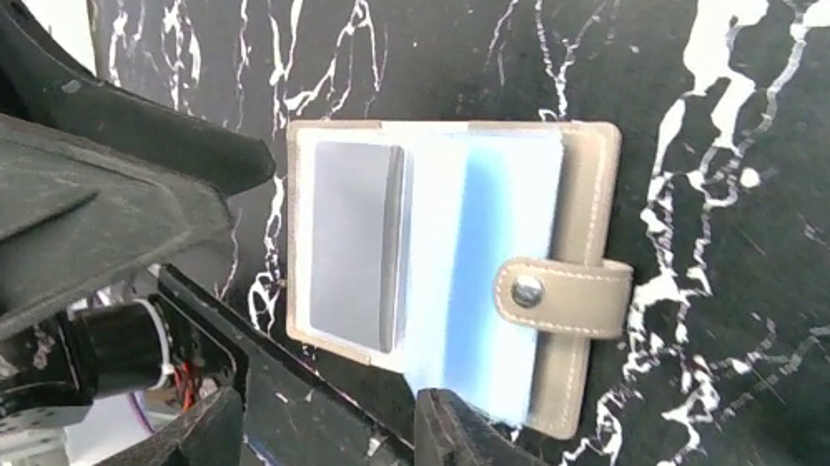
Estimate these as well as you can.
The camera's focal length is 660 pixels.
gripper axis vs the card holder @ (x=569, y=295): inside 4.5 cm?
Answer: no
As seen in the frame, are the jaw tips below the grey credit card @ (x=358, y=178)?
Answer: Yes.
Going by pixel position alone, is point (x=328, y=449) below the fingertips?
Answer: Yes.
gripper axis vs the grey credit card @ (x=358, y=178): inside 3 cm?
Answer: no
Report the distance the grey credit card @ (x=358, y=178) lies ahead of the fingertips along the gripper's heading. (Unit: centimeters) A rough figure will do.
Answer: Around 13 cm to go.
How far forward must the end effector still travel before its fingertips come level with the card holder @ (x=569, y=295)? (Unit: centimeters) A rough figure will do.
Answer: 5 cm along the approach axis.
